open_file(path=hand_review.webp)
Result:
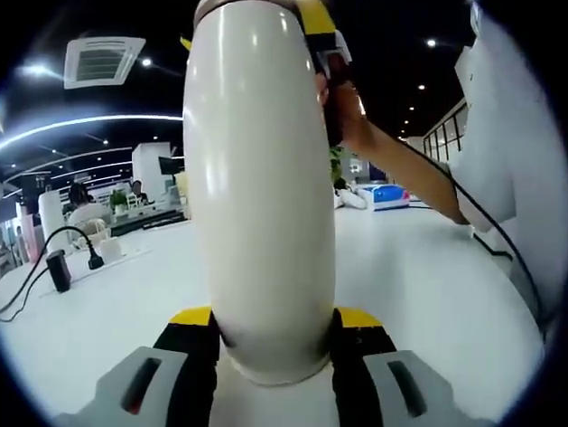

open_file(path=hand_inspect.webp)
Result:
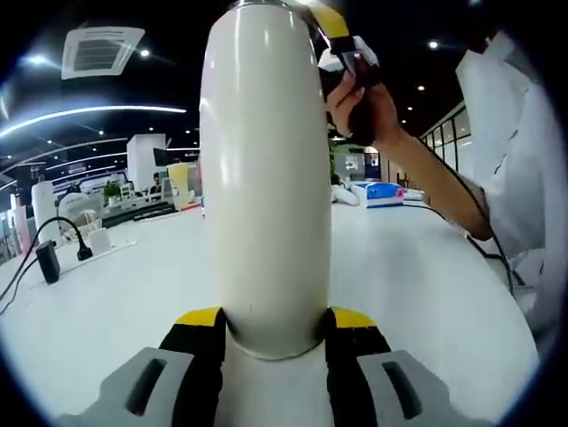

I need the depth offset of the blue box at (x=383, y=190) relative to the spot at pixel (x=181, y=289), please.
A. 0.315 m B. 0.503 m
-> A. 0.315 m
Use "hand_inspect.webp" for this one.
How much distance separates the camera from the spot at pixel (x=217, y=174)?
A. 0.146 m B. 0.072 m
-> B. 0.072 m
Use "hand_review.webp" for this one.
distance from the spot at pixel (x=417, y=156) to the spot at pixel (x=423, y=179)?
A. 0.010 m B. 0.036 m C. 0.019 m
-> B. 0.036 m
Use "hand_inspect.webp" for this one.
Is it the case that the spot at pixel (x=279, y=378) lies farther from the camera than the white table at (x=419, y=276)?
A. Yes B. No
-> B. No
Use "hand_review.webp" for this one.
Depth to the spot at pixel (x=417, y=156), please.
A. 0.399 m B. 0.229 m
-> B. 0.229 m
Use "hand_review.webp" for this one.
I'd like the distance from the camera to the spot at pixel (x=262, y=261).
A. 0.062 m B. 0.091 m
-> A. 0.062 m
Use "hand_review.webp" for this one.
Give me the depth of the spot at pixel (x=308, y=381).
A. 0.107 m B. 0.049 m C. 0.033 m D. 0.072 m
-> D. 0.072 m
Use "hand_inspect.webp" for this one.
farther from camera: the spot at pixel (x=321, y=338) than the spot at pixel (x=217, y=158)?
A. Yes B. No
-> A. Yes
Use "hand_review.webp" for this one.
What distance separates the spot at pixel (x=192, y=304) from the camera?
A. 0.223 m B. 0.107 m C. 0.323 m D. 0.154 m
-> D. 0.154 m
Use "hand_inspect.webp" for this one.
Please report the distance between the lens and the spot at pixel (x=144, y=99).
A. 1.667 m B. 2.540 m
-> B. 2.540 m
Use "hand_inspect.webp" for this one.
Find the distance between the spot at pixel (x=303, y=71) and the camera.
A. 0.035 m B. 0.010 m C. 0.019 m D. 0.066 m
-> D. 0.066 m
